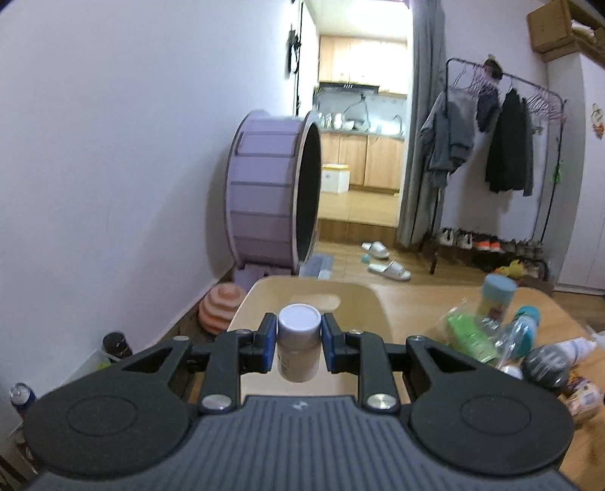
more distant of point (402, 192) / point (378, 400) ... point (402, 192)
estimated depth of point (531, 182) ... 1.27 m
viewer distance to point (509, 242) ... 1.63 m
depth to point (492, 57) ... 1.37 m
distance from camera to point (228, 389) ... 0.07 m
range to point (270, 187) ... 1.00 m
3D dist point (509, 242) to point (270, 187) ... 1.75 m
